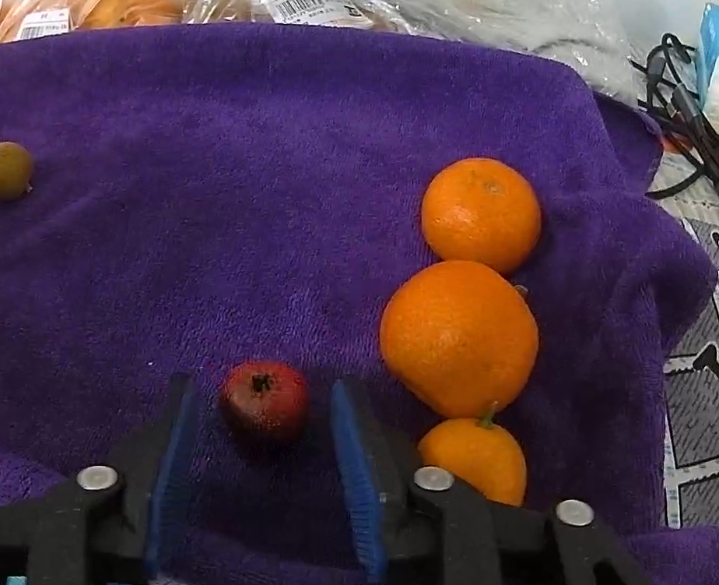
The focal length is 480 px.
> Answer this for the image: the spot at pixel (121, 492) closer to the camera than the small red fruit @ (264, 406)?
Yes
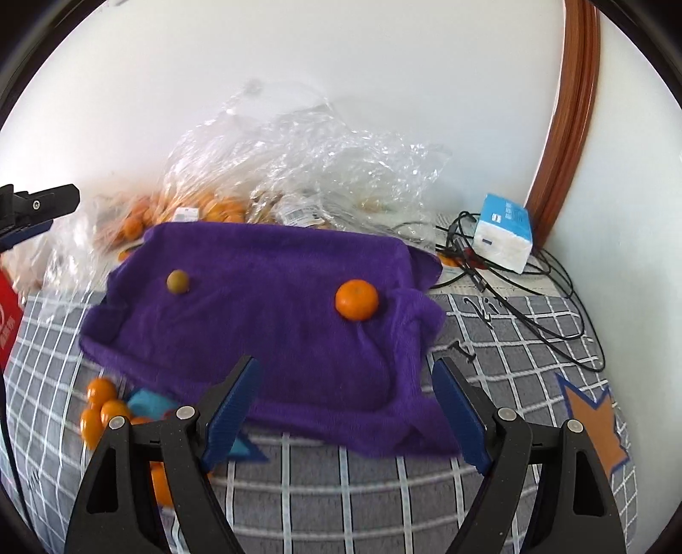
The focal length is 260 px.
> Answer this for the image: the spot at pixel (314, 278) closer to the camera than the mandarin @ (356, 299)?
No
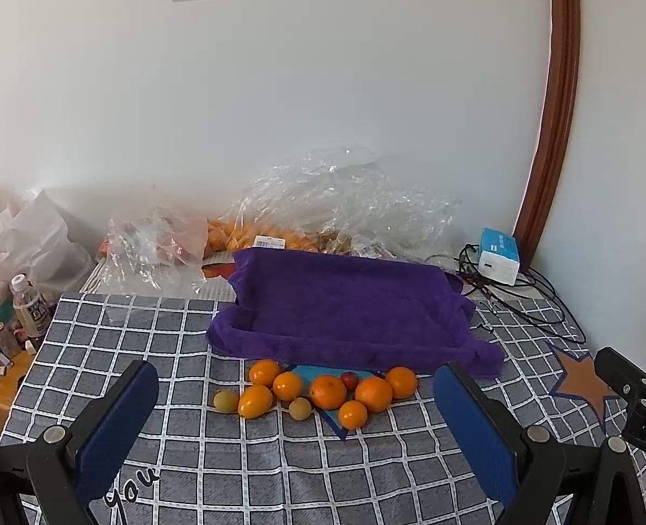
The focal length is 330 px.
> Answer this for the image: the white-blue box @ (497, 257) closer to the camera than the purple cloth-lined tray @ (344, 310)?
No
